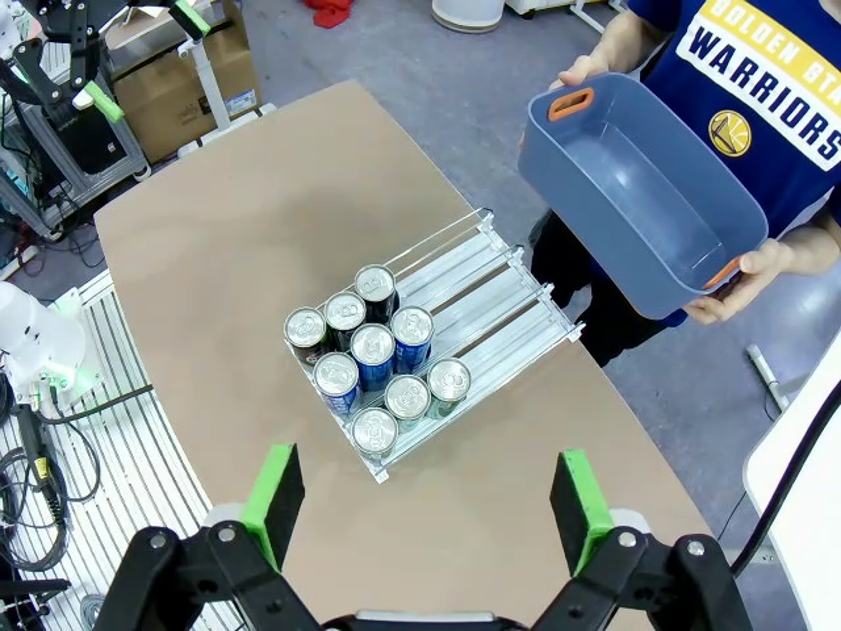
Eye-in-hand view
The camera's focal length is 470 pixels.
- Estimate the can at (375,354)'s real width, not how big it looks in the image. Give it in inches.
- 1.8 inches
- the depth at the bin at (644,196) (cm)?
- 55.0 centimetres
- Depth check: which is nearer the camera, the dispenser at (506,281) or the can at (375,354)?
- the can
